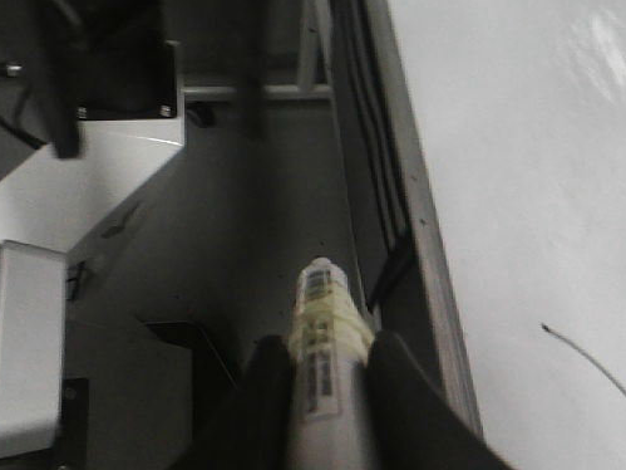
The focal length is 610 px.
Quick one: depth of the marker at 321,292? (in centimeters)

12.7 centimeters

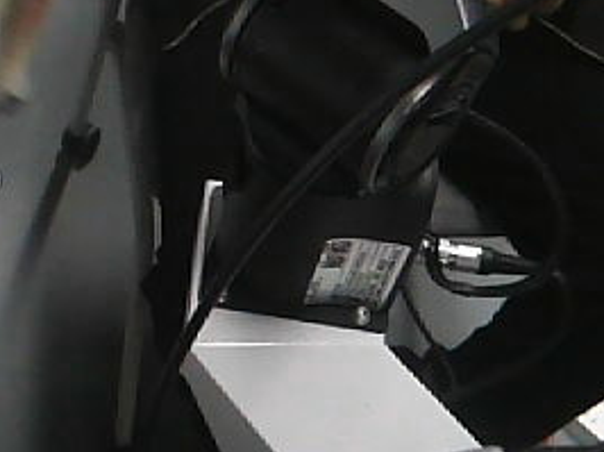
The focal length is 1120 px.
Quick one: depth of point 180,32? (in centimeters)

106.2 centimeters

